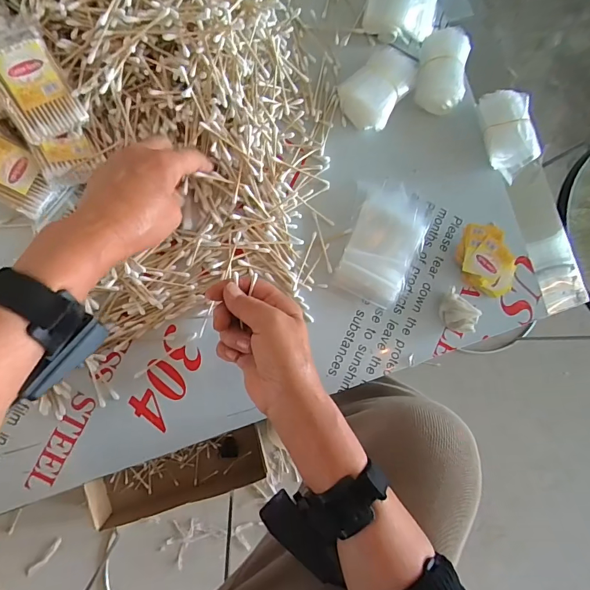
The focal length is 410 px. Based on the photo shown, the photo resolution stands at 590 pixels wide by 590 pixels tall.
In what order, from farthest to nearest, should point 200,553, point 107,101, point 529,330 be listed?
point 529,330, point 200,553, point 107,101

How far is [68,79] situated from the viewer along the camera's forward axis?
37.7 cm

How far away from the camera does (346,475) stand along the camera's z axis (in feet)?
1.006

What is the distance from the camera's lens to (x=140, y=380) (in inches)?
15.88

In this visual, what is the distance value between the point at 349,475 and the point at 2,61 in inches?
17.36

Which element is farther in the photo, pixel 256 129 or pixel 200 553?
pixel 200 553

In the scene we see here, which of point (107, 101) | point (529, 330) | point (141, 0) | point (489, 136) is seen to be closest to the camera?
point (141, 0)

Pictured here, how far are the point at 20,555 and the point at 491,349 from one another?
1.063 m

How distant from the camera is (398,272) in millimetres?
437

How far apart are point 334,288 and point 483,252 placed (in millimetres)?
168

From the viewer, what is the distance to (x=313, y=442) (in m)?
0.313

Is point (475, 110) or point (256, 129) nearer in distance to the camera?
point (256, 129)

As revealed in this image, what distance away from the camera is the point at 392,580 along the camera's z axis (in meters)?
0.284

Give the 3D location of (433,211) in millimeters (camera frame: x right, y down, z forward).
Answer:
(157, -95, 462)

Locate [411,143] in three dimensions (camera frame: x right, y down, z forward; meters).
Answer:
(0.133, -0.173, 0.464)

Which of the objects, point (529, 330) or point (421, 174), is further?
point (529, 330)

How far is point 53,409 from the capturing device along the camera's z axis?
1.263 feet

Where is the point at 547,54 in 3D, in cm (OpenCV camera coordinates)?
(63.2, -60.3, 101.9)

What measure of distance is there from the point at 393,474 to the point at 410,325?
6.28 inches

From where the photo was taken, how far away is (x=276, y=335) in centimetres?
32.1

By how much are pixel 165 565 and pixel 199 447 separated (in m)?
0.235

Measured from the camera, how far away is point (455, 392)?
1020 mm

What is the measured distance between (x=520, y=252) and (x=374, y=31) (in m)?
0.305
